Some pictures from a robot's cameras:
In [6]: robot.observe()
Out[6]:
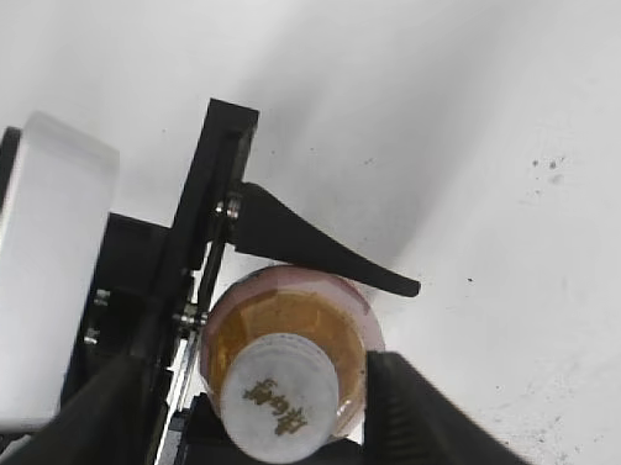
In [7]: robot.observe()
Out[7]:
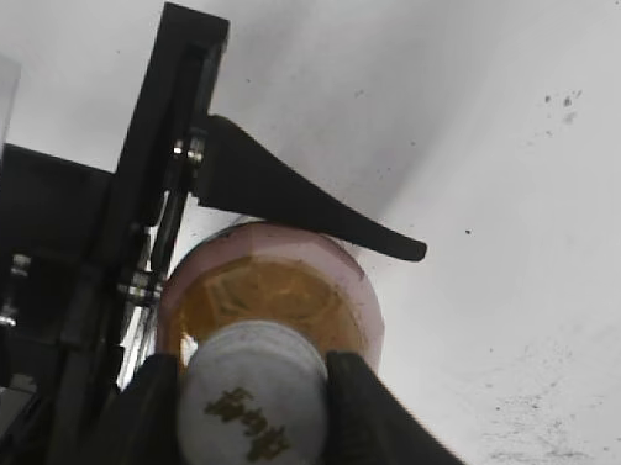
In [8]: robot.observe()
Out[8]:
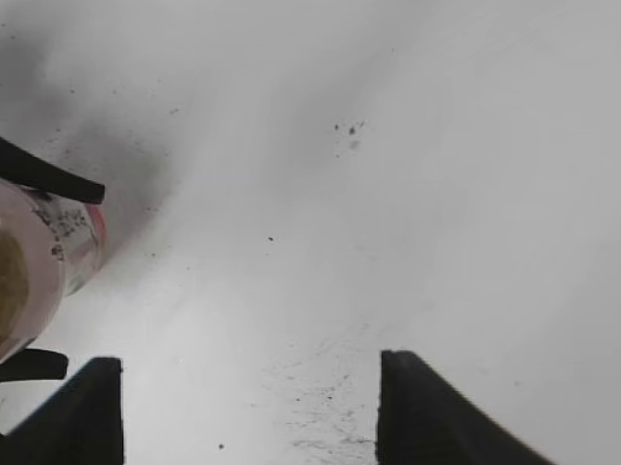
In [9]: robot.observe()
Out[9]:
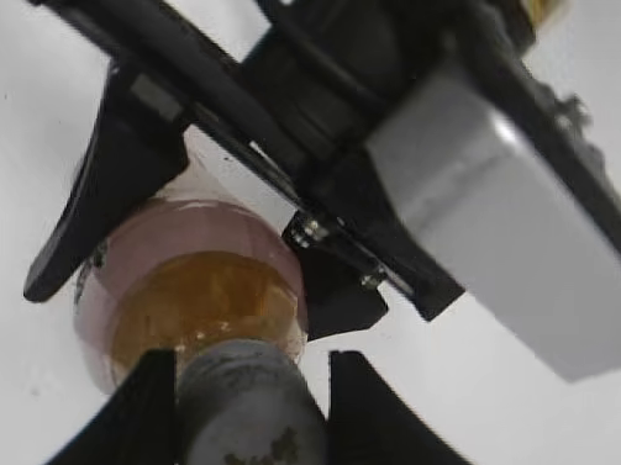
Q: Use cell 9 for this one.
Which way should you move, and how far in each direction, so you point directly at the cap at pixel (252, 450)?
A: Slide 0.001 m to the left and 0.003 m down.
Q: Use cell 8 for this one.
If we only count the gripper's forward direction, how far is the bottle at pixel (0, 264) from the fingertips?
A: Close to 0.079 m.
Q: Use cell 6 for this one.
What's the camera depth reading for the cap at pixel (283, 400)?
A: The camera is 0.150 m from the cap at pixel (283, 400).
